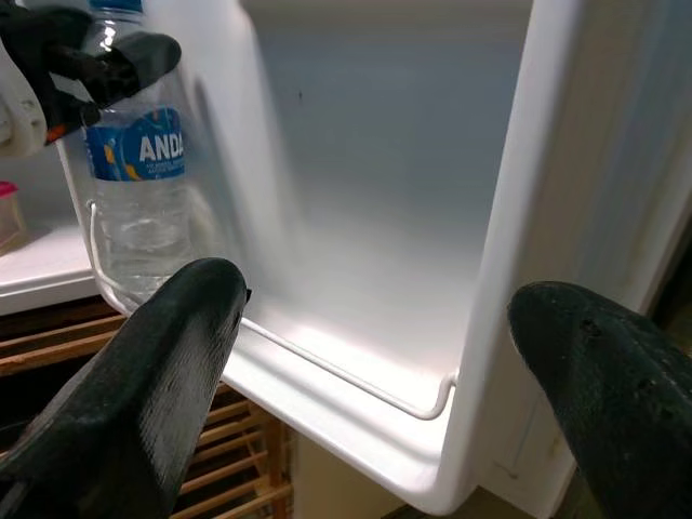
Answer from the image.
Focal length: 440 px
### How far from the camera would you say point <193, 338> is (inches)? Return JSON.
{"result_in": 2.9}

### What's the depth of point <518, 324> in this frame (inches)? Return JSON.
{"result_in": 3.9}

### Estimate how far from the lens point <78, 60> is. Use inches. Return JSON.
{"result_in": 8.9}

